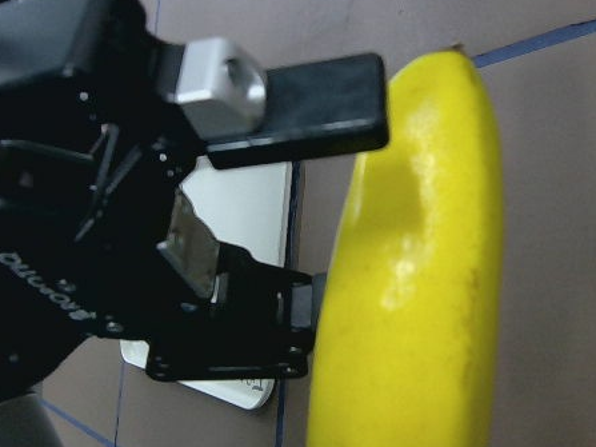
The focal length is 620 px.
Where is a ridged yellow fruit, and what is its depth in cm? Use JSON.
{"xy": [404, 355], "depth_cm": 12.4}
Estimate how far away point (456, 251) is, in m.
0.13
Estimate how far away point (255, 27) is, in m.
0.70
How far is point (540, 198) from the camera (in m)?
0.38
